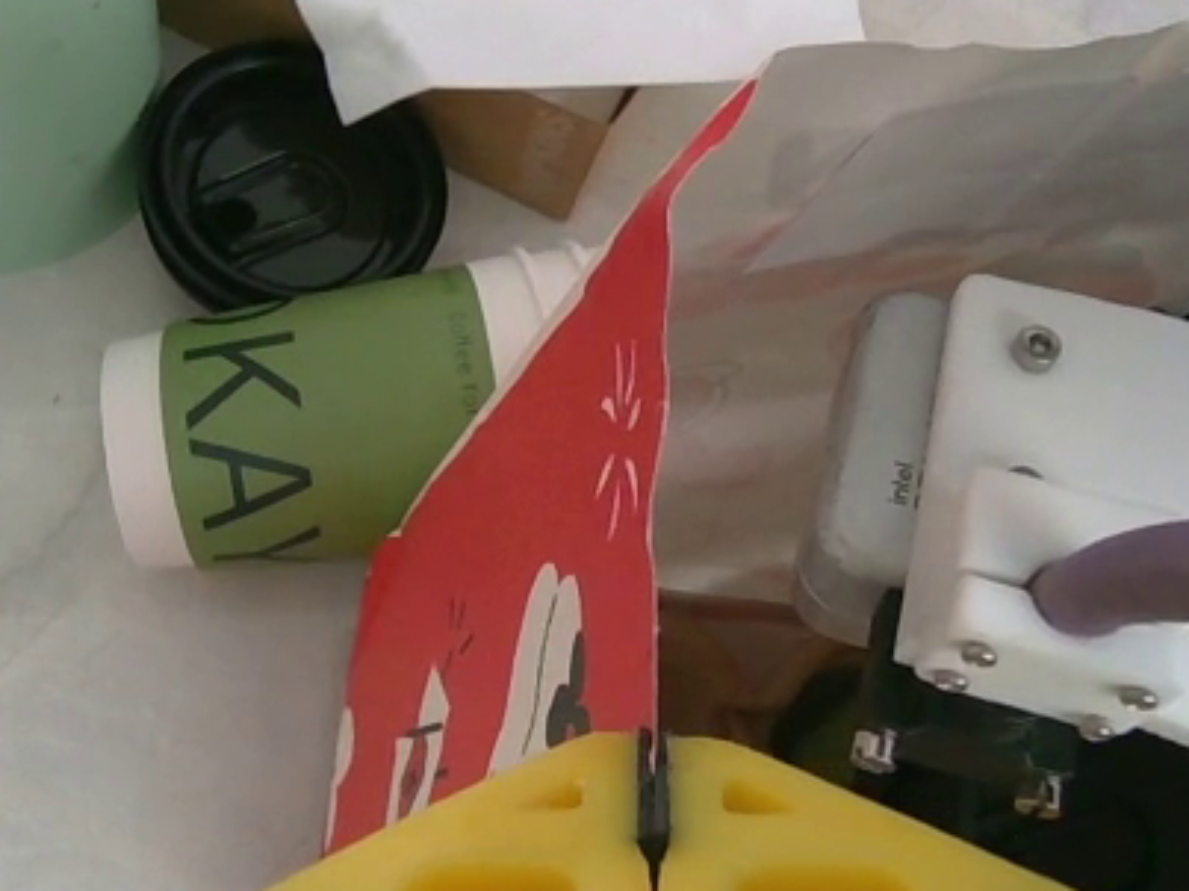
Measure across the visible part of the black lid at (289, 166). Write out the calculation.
True span ≈ 8.7 cm
Edges: (142, 196), (431, 138)
Span in pixels = sqrt((431 - 142)^2 + (196 - 138)^2) = 295 px
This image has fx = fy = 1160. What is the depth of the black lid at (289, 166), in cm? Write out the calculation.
Distance = focal length * true span / span in pixels = 1160 * 8.7 / 295 = 34.2 cm
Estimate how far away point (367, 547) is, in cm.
30.6
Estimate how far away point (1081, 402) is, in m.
0.133
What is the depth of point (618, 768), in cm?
8.3
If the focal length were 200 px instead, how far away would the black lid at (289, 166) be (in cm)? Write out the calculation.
Distance = focal length * true span / span in pixels = 200 * 8.7 / 295 = 5.9 cm
